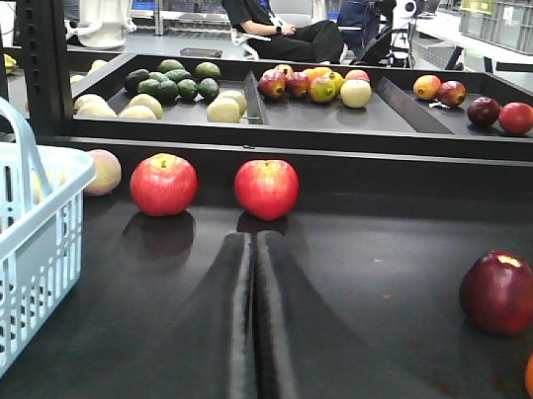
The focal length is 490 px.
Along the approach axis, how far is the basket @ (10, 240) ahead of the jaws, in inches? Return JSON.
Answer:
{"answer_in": 9.2}
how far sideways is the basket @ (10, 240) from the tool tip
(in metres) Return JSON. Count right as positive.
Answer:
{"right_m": -0.187}
